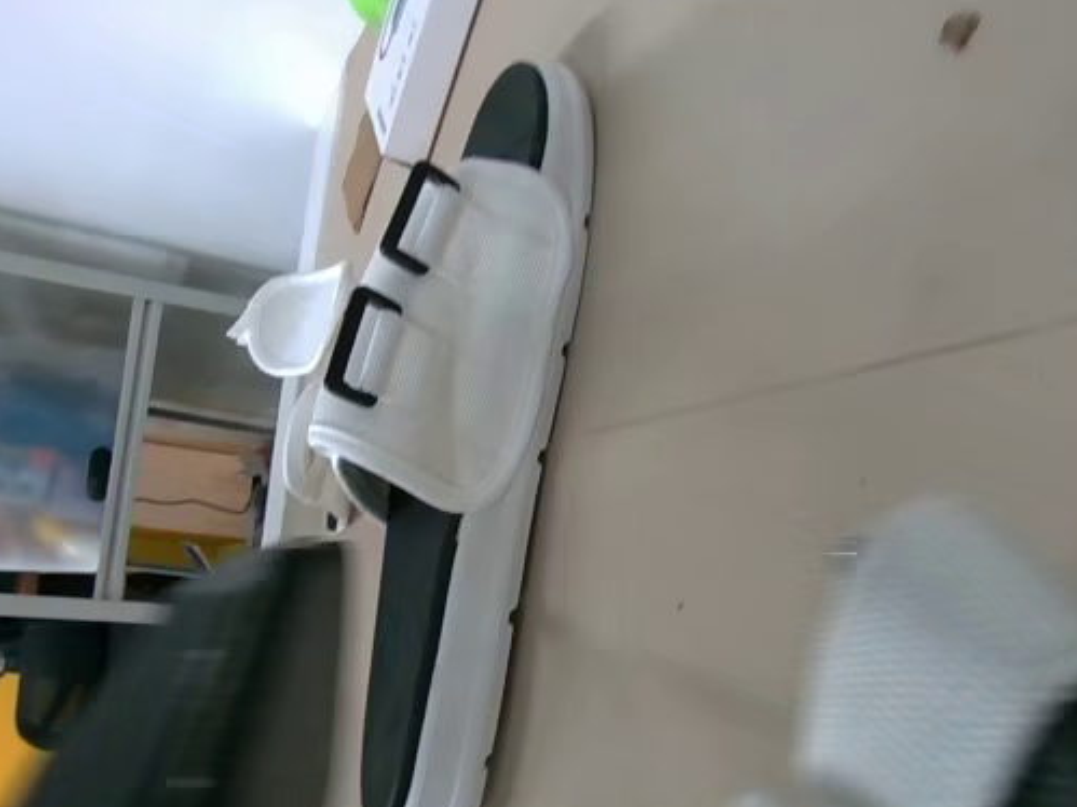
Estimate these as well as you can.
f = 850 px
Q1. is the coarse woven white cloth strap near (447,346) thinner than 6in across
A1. Yes.

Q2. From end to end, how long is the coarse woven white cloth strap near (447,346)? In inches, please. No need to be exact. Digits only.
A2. 4

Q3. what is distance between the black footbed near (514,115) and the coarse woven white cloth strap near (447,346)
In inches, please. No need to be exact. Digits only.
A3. 4

